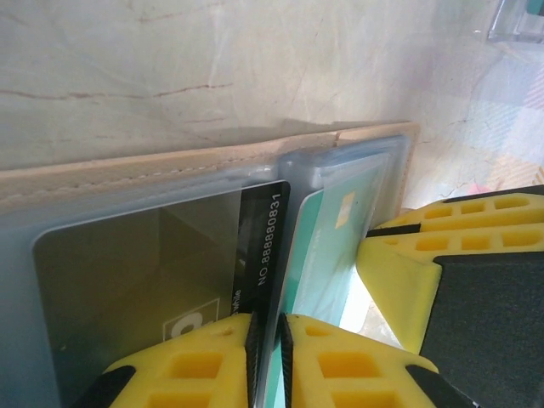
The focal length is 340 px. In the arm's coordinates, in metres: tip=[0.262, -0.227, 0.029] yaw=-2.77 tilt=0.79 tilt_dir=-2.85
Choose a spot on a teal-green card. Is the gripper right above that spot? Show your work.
Teal-green card: at (326, 246)
Spot straight below the gripper: (267, 329)
Offset right in the image: about 0.025 m
Offset up in the image: about 0.016 m
Image right, in the arm's axes = (cos(yaw), sin(yaw)) = (cos(-2.77), sin(-2.77)) = (-0.932, -0.363)
Image up, in the arm's axes = (-sin(yaw), cos(yaw)) = (0.363, -0.932)
Move = offset right * image right + offset up * image up = 0.025 * (-0.932, -0.363) + 0.016 * (0.363, -0.932) = (-0.017, -0.024) m
New position = tip + move = (0.262, -0.227) + (-0.017, -0.024) = (0.245, -0.251) m
Length of the move = sqrt((-0.017)^2 + (-0.024)^2) = 0.029 m
Lined up (within 0.02 m)? 0.029 >= 0.02, so no
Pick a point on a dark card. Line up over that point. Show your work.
Dark card: at (144, 272)
Spot straight below the gripper: (267, 329)
Offset right in the image: about -0.028 m
Offset up in the image: about 0.036 m
Image right, in the arm's axes = (cos(yaw), sin(yaw)) = (cos(-2.77), sin(-2.77)) = (-0.932, -0.363)
Image up, in the arm's axes = (-sin(yaw), cos(yaw)) = (0.363, -0.932)
Move = offset right * image right + offset up * image up = -0.028 * (-0.932, -0.363) + 0.036 * (0.363, -0.932) = (0.039, -0.023) m
New position = tip + move = (0.262, -0.227) + (0.039, -0.023) = (0.301, -0.250) m
Length of the move = sqrt(0.039^2 + (-0.023)^2) = 0.045 m
Lined up already (within 0.02 m)? 0.045 >= 0.02, so no
